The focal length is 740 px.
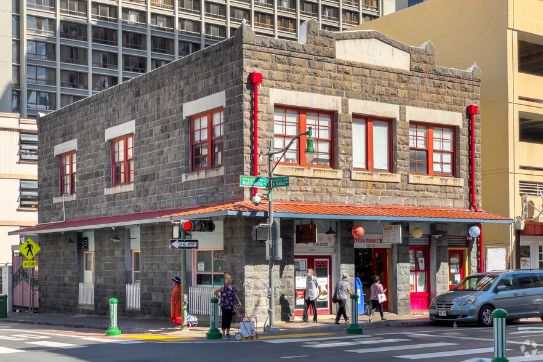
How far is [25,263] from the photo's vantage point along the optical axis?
29391 millimetres

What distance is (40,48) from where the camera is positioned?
70.4 meters

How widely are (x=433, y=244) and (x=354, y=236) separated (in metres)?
3.70

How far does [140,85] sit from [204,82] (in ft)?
13.6

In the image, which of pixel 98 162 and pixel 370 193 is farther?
pixel 98 162

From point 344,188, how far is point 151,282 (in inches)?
290

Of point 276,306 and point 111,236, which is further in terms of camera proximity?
point 111,236

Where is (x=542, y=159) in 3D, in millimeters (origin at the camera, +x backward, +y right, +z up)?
(-30266, 11090, 894)

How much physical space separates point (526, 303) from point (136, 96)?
1481 cm

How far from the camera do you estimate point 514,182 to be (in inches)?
1147

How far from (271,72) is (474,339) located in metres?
9.63

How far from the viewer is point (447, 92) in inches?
1021

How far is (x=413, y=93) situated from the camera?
2512 cm

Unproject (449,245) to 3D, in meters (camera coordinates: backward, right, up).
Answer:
(-25.92, 6.24, -2.27)

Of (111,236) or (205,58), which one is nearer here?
(205,58)

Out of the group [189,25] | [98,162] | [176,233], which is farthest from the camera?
[189,25]

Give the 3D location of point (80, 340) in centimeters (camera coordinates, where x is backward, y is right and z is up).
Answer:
(-1883, -485, -406)

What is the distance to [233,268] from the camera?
69.9ft

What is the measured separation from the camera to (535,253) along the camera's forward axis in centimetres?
3058

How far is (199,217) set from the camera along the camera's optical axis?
20797 millimetres

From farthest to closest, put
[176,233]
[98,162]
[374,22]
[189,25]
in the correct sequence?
[189,25] → [374,22] → [98,162] → [176,233]

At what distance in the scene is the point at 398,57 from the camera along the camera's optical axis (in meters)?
24.9

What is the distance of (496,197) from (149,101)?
1403 cm
